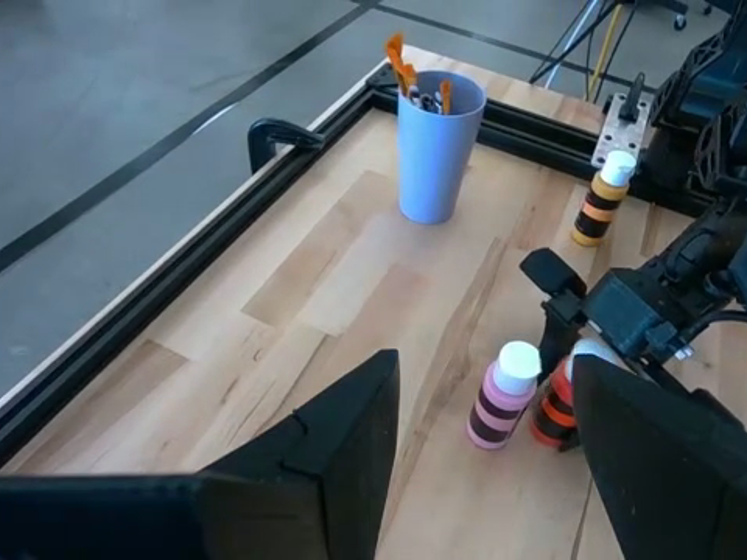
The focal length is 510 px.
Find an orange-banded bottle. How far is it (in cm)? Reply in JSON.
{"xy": [609, 189], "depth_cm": 46.8}
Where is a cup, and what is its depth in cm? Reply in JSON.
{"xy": [434, 142], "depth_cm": 42.9}
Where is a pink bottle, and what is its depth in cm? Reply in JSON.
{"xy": [508, 389], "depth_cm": 30.8}
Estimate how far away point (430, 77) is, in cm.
42.5
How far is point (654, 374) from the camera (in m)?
0.32
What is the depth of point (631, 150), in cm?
60.2
